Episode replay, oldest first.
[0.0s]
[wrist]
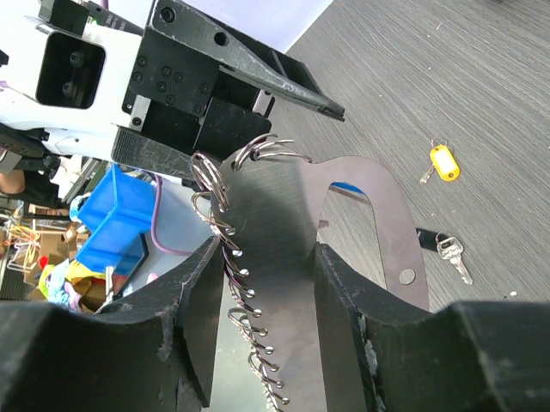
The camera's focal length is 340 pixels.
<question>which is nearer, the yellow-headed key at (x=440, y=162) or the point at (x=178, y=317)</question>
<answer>the point at (x=178, y=317)</answer>
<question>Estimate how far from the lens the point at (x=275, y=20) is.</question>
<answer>70.6 cm</answer>
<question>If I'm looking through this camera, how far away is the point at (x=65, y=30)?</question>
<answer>18.1 cm</answer>
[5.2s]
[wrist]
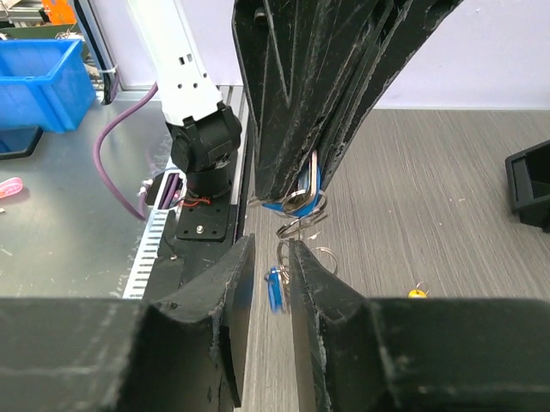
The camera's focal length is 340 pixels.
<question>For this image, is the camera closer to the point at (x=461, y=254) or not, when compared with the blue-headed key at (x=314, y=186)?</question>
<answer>no</answer>
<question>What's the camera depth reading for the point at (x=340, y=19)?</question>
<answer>9.1 cm</answer>
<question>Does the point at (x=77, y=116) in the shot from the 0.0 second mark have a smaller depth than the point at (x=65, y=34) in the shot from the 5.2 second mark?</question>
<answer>yes</answer>
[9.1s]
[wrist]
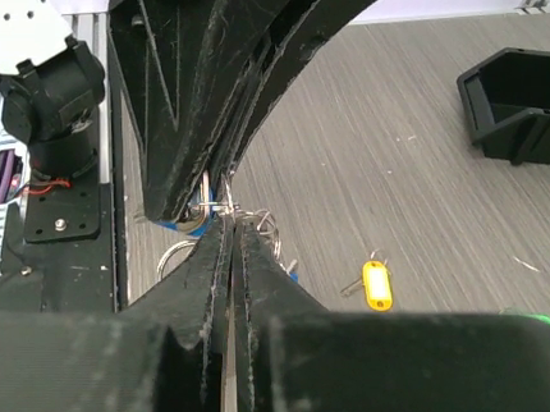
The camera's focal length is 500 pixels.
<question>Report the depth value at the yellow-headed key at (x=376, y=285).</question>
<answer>45.9 cm</answer>
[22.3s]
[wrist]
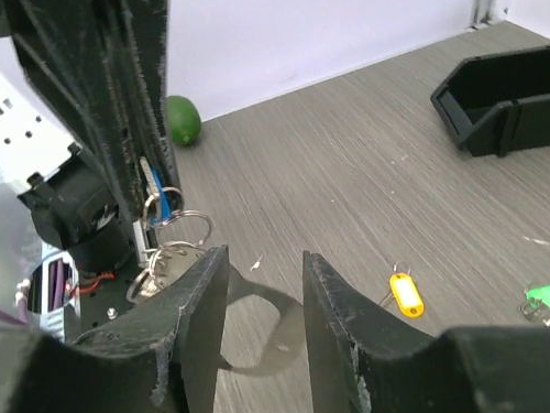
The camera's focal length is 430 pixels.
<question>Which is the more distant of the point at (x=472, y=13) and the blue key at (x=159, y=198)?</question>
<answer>the point at (x=472, y=13)</answer>
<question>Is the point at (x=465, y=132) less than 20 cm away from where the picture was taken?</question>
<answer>no</answer>
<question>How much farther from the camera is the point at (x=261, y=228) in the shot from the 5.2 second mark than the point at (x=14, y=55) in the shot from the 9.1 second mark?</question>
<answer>10.7 cm</answer>
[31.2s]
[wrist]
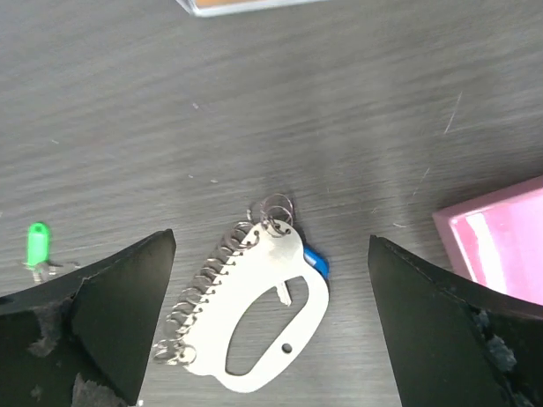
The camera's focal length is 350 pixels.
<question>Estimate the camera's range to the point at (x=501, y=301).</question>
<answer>7.6 cm</answer>
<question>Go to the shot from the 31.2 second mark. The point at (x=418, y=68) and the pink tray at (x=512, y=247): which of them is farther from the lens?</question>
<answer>the point at (x=418, y=68)</answer>
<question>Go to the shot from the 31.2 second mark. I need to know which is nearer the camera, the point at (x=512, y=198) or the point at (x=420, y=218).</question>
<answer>the point at (x=512, y=198)</answer>
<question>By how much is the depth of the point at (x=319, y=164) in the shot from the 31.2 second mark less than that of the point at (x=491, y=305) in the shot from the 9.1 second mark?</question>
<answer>21.4 cm</answer>
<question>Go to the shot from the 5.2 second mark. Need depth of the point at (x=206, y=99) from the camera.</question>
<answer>39.8 cm</answer>
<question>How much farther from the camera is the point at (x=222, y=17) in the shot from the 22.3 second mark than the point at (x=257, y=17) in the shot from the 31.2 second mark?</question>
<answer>41.9 cm</answer>
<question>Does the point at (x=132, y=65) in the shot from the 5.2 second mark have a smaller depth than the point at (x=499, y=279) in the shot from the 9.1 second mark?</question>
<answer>no</answer>
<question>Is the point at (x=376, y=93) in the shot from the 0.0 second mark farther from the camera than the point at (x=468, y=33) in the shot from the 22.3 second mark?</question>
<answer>no</answer>
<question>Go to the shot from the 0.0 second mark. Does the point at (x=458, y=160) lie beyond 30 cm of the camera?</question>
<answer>yes</answer>
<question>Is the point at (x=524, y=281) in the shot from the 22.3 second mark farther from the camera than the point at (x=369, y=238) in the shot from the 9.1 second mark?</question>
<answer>no</answer>
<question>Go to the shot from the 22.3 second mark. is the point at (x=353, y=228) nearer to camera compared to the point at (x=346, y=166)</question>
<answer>yes</answer>
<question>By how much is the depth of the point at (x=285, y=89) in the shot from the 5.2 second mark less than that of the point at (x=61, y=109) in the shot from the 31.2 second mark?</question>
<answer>21.0 cm</answer>
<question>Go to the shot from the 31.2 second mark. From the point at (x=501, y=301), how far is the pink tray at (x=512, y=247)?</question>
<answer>14.3 cm</answer>
